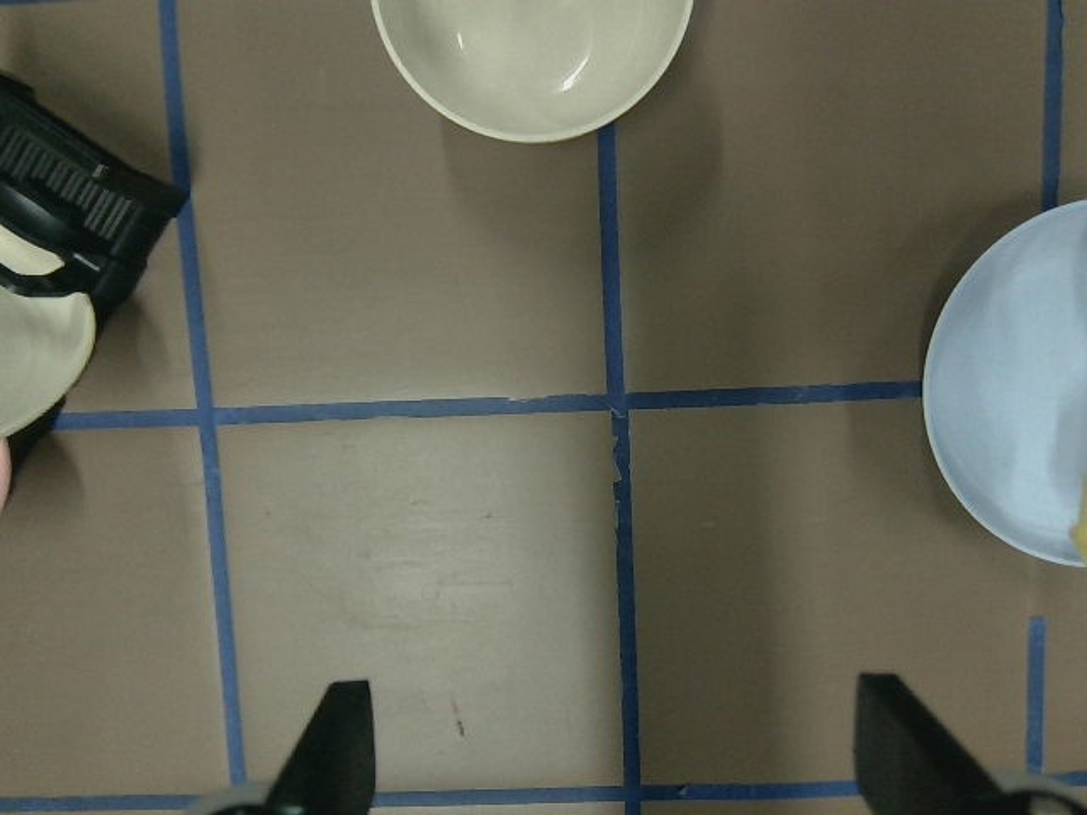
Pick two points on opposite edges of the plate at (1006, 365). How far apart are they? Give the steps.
True size ≈ 17.6 cm
Edges: (1004, 236), (1004, 540)
Size in the image = 540 - 236 = 304 px
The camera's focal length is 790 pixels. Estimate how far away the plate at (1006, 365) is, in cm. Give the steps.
Distance = focal length * true size / size in the image = 790 * 17.6 / 304 = 45.7 cm
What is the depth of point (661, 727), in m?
0.50
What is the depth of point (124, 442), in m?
0.48
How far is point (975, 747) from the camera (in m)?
0.50
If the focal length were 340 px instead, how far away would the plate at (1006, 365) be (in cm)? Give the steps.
Distance = focal length * true size / size in the image = 340 * 17.6 / 304 = 19.7 cm
